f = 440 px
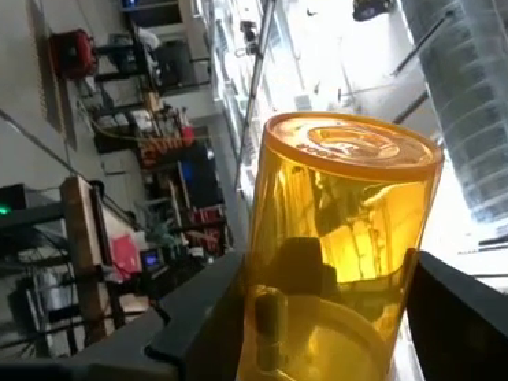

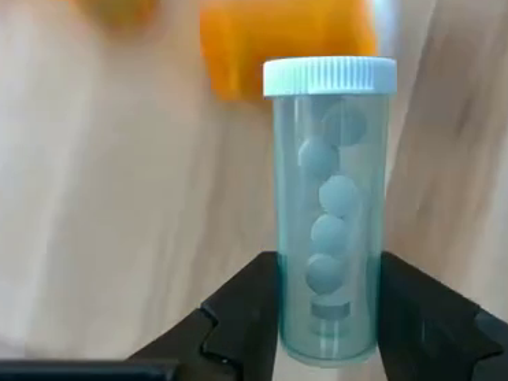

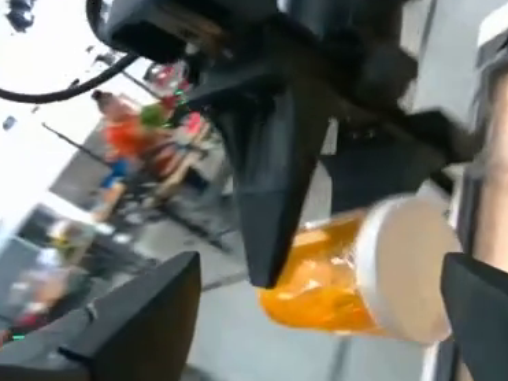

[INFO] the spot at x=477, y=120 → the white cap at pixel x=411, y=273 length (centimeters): 55
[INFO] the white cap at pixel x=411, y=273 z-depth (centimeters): 13
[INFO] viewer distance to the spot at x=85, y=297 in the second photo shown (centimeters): 19
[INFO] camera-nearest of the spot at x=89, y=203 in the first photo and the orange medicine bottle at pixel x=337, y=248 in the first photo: orange medicine bottle at pixel x=337, y=248 in the first photo
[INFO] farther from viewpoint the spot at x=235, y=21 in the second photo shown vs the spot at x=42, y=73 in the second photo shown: spot at x=42, y=73 in the second photo shown
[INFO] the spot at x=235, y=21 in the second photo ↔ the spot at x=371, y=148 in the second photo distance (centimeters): 10
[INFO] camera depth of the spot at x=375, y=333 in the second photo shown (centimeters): 10
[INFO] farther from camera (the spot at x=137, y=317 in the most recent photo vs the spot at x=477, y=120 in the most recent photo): spot at x=477, y=120 in the most recent photo
